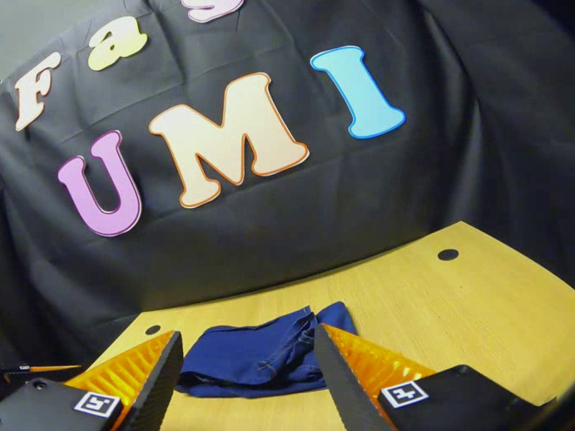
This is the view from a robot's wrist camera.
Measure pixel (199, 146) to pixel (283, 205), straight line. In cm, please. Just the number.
28.0

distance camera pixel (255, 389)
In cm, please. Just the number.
37.4

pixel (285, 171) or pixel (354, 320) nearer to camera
pixel (354, 320)

